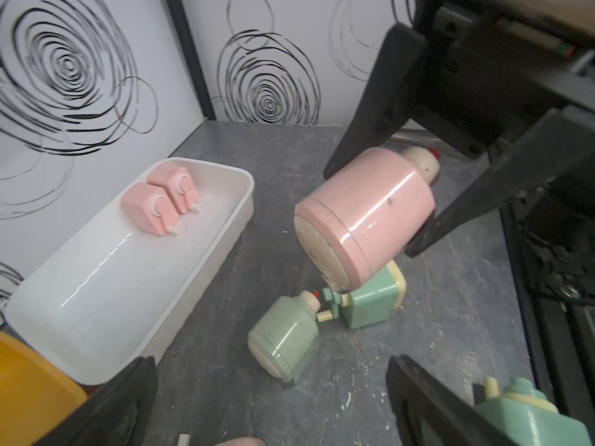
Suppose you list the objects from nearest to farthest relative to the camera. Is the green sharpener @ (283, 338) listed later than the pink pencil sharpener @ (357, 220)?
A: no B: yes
B
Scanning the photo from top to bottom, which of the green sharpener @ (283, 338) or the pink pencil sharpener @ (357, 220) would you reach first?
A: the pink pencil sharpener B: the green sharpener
A
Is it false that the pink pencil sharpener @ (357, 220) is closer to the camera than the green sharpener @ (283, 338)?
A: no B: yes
A
